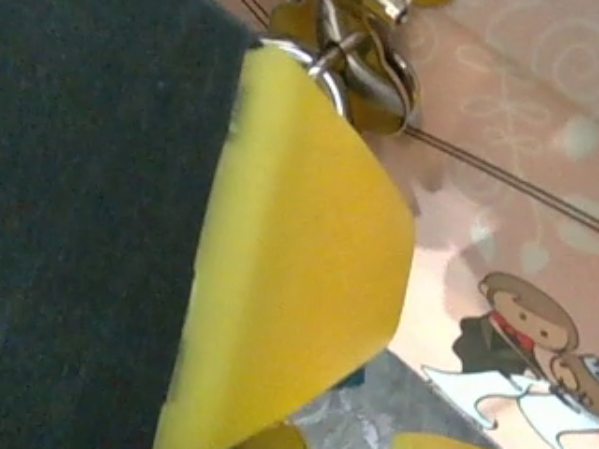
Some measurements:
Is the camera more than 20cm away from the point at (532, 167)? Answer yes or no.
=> No.
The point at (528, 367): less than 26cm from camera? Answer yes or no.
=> Yes.
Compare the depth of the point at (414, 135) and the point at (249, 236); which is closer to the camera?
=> The point at (249, 236).
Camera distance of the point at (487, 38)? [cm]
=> 8.2cm.
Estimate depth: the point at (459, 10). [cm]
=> 8.3cm.
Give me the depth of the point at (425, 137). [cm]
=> 9.7cm.
